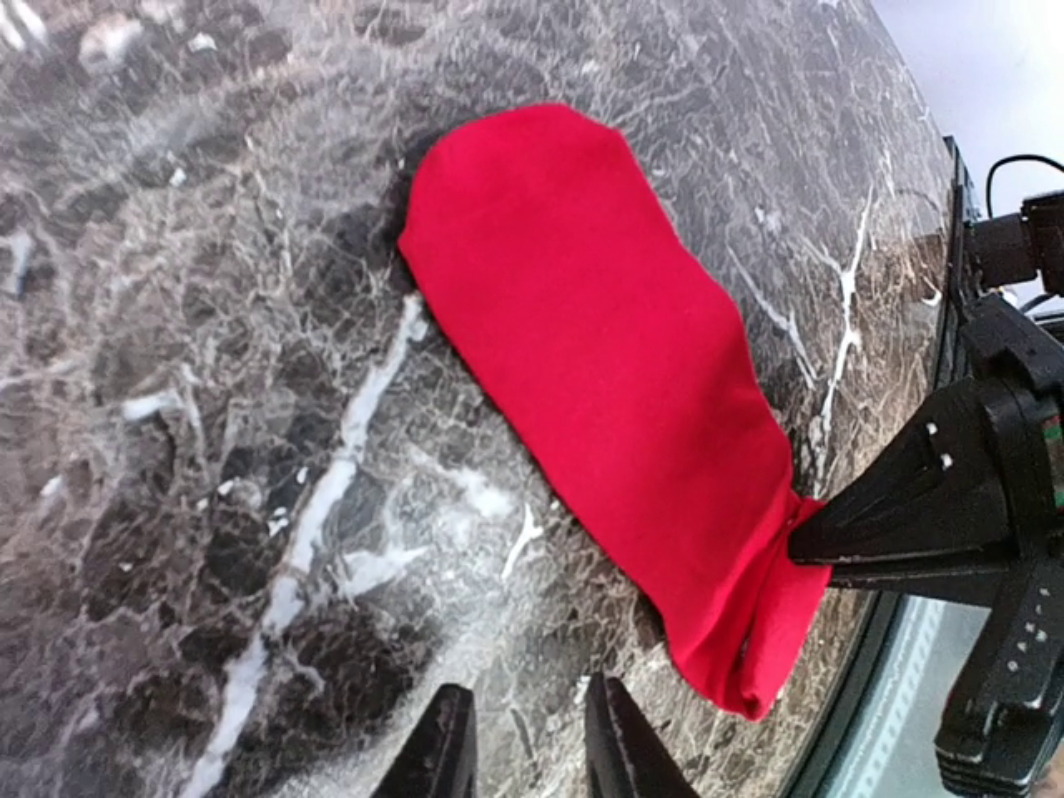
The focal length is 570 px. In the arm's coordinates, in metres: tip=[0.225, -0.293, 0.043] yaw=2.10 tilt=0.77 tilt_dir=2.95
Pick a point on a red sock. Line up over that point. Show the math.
Red sock: pixel (604, 341)
Where the gripper would land: (449, 653)
Offset right in the image ≈ 0.041 m
Offset up in the image ≈ 0.074 m
Image right, in the arm's axes = (cos(yaw), sin(yaw)) = (cos(2.10), sin(2.10)) = (-0.505, 0.863)
Image up, in the arm's axes = (-sin(yaw), cos(yaw)) = (-0.863, -0.505)
Move = offset right × image right + offset up × image up = 0.041 × (-0.505, 0.863) + 0.074 × (-0.863, -0.505) = (-0.085, -0.002) m
New position = tip + move = (0.225, -0.293) + (-0.085, -0.002) = (0.140, -0.295) m
Distance to move = √((-0.085)² + (-0.002)²) = 0.085 m
Already lined up (within 0.02 m)? 0.085 ≥ 0.02, so no
